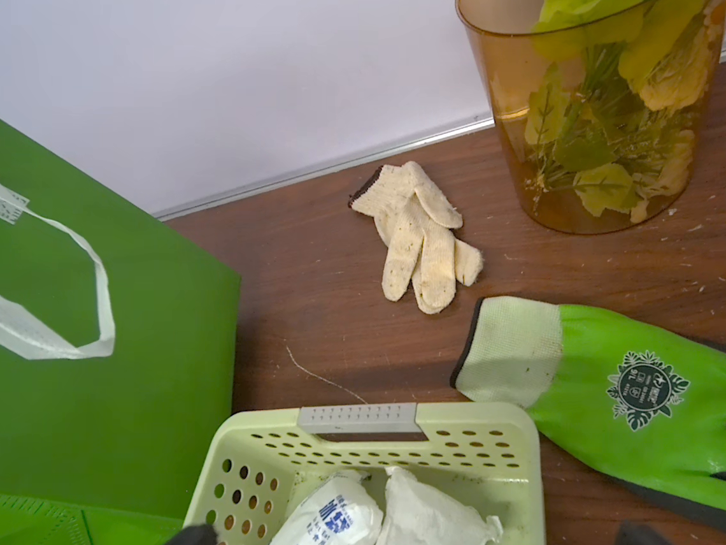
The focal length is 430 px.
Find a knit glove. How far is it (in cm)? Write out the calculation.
Location: (686, 418)
Edges: (678, 512), (721, 346)
Size in pixels = √((721 - 678)² + (512 - 346)²) = 171 px
Real size ≈ 9.3 cm
Depth = focal length × real size / size in pixels = 430 × 9.3 / 171 = 23.4 cm
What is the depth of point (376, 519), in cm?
25.9
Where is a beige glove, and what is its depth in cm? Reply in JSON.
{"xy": [405, 205], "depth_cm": 41.7}
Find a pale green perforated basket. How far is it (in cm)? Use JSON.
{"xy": [474, 452], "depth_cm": 25.6}
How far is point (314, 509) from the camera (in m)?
0.267
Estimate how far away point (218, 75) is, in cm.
50.0
